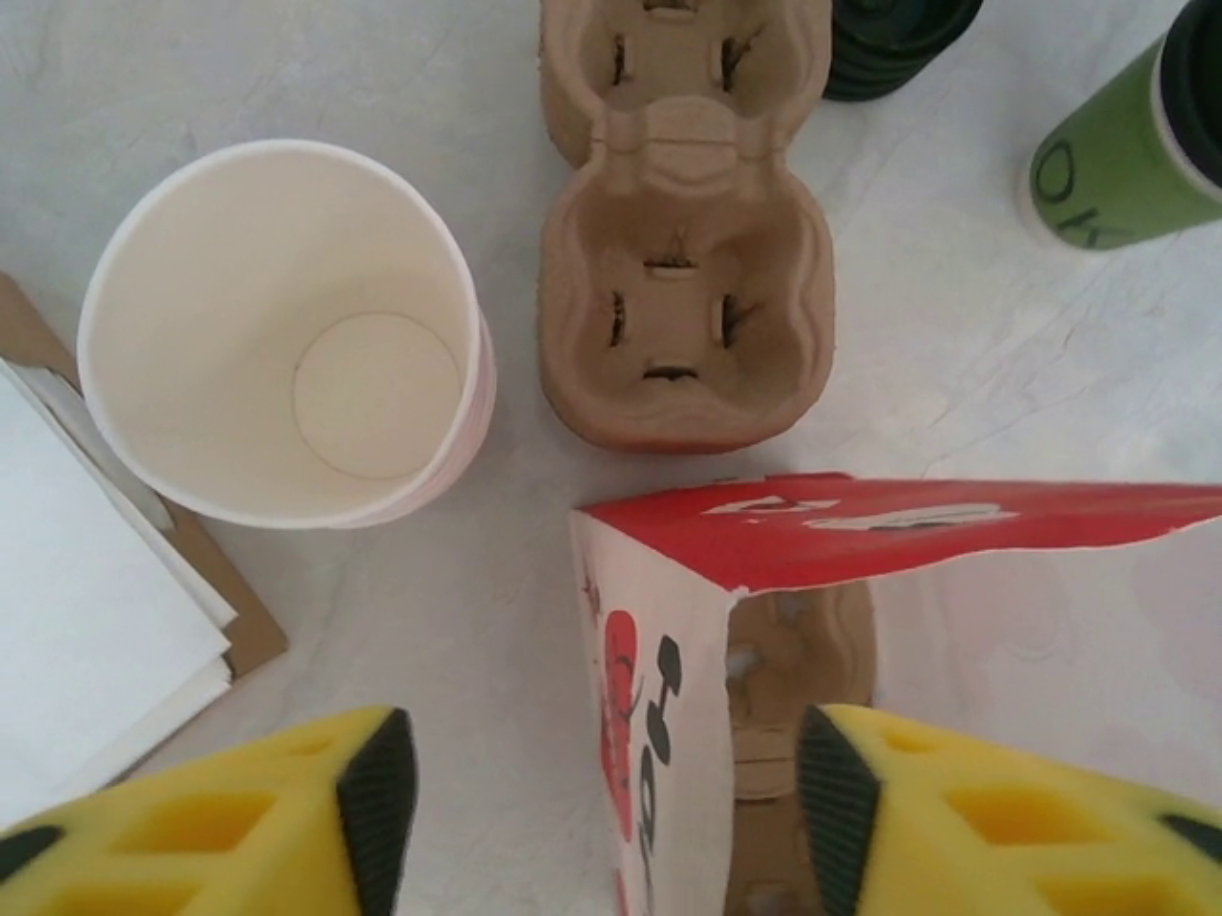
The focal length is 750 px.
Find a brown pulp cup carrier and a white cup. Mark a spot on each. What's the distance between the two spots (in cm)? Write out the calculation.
Brown pulp cup carrier: pixel (684, 281), depth ≈ 30.4 cm
White cup: pixel (287, 348), depth ≈ 25.1 cm
Gap in the image plane ≈ 14.4 cm
Depth gap = 30.4 - 25.1 = 5.3 cm
Total distance = sqrt(gap in the image plane^2 + depth gap^2) = sqrt(14.4^2 + 5.3^2) = 15.3 cm
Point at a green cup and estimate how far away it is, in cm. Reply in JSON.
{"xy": [1127, 172], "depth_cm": 29.8}
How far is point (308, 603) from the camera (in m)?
0.330
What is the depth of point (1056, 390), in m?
0.369
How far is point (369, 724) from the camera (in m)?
0.082
